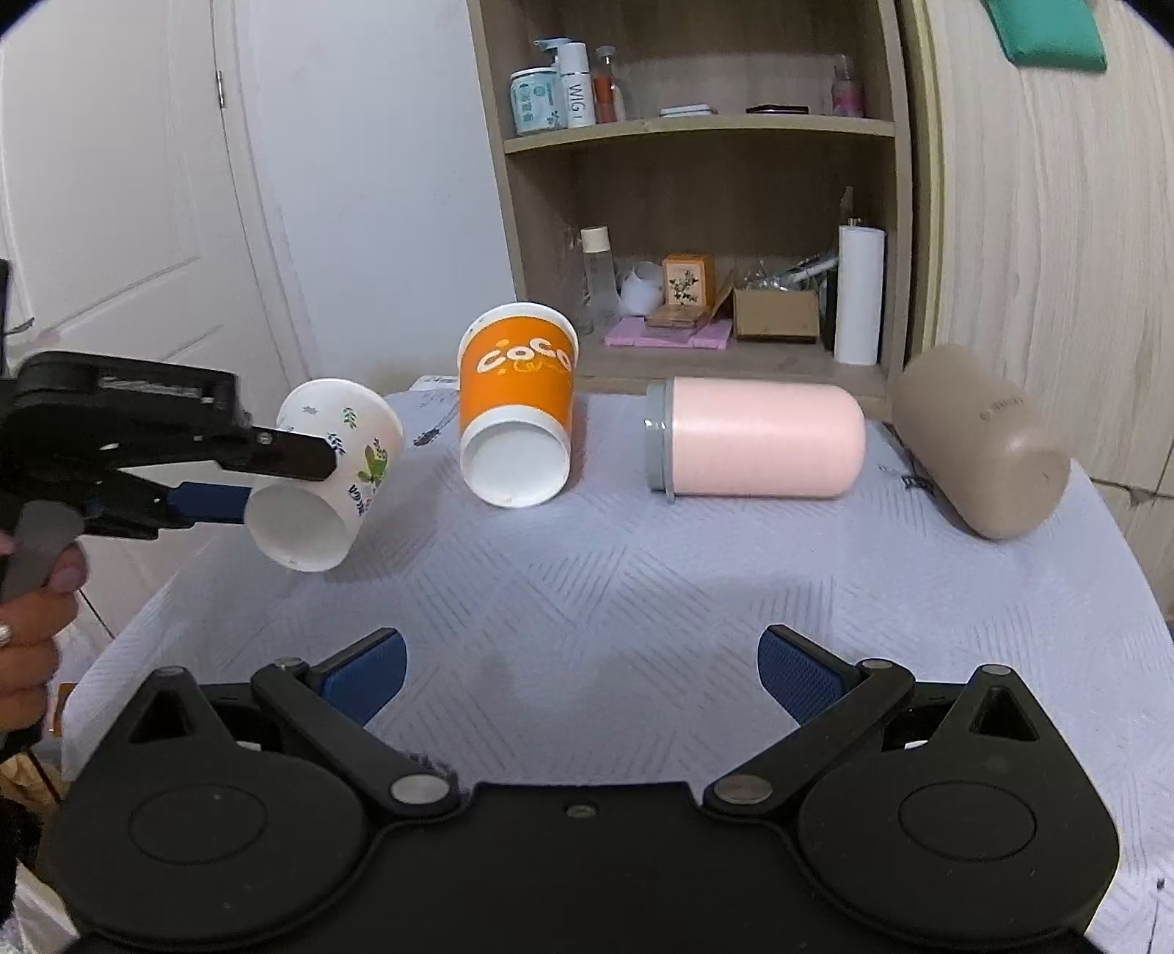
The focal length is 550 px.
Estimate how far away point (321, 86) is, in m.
0.881
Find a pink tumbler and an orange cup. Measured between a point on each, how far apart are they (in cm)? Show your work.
Pink tumbler: at (756, 440), depth: about 26.1 cm
Orange cup: at (517, 412), depth: about 28.0 cm
Gap in the image plane: about 12.1 cm
Depth gap = 28.0 - 26.1 = 1.9 cm
Distance = sqrt(gap in the image plane^2 + depth gap^2) = sqrt(12.1^2 + 1.9^2) = 12.2 cm
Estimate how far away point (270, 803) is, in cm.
4.9
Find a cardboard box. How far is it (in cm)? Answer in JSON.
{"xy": [775, 312], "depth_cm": 68.1}
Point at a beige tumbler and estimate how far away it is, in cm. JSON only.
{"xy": [980, 440], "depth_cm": 21.3}
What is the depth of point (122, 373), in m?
0.114
